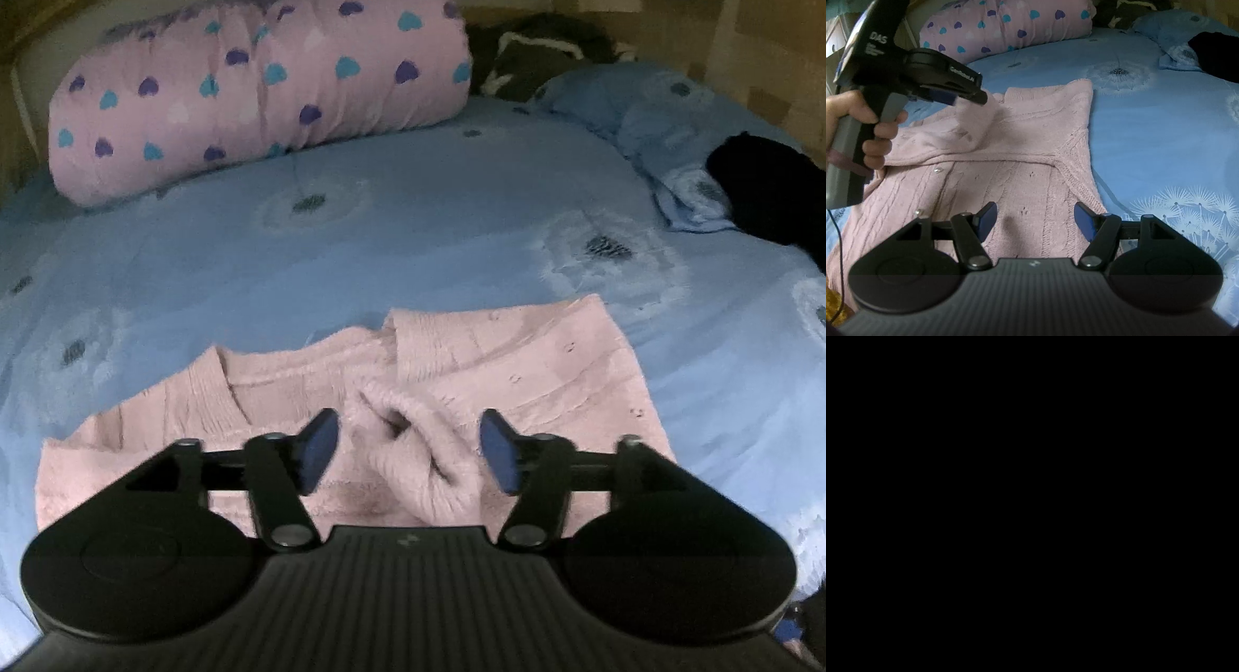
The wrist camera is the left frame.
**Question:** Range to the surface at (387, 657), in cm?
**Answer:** Around 3.7 centimeters

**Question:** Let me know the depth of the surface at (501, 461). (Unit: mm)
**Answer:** Around 112 millimeters

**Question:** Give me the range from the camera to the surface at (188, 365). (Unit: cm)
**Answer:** Around 30.0 centimeters

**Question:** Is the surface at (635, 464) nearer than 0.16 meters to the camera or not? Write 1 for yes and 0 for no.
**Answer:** 1

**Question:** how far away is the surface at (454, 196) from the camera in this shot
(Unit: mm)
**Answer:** Around 478 millimeters

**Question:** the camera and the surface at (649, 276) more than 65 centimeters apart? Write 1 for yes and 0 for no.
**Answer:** 0

